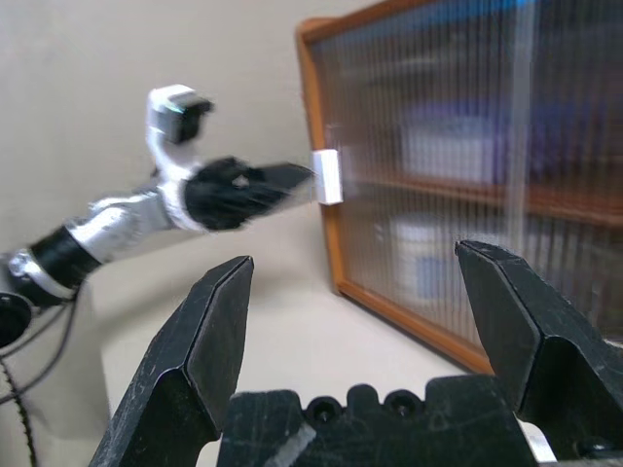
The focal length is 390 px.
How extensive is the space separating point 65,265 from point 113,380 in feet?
0.39

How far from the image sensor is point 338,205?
1.422 feet

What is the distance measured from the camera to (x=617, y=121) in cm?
20.7

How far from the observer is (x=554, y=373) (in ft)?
0.22

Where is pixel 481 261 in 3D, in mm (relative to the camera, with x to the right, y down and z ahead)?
(42, 7, 92)

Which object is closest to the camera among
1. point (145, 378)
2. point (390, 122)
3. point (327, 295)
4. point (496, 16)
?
point (145, 378)

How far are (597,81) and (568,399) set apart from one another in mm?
219

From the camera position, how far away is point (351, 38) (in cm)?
34.7

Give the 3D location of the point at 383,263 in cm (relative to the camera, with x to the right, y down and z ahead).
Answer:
(7.6, 3.0, 39.6)

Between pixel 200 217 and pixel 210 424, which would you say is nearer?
pixel 210 424

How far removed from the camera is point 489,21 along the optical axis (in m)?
0.25

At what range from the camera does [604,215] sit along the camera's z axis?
0.22 meters

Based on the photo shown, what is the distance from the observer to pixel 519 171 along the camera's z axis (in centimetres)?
25.8

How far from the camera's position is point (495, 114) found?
0.856ft

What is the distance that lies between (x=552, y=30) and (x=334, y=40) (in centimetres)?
19.8

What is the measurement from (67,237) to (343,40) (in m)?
0.32

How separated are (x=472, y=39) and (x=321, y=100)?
0.18m

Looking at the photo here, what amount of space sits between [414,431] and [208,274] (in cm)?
6.0

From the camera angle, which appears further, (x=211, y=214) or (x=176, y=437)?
(x=211, y=214)

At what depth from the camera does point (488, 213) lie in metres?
0.28

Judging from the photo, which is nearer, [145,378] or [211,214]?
[145,378]

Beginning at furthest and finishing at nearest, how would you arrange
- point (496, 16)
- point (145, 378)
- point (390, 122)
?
point (390, 122)
point (496, 16)
point (145, 378)

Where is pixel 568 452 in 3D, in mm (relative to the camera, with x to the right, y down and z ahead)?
(44, 37, 64)
